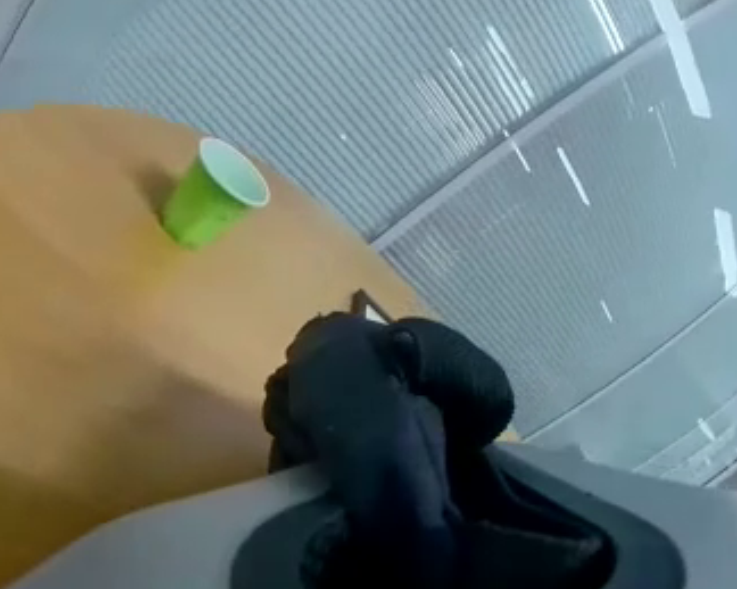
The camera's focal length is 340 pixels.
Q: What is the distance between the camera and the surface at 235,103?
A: 26.8 inches
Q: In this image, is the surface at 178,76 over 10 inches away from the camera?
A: yes
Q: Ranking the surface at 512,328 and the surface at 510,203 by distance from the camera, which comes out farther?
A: the surface at 512,328
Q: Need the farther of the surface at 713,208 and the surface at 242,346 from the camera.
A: the surface at 713,208
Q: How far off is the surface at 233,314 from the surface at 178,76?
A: 26.2 inches
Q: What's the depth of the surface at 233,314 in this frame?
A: 11.7 inches
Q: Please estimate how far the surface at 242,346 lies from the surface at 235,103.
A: 24.7 inches
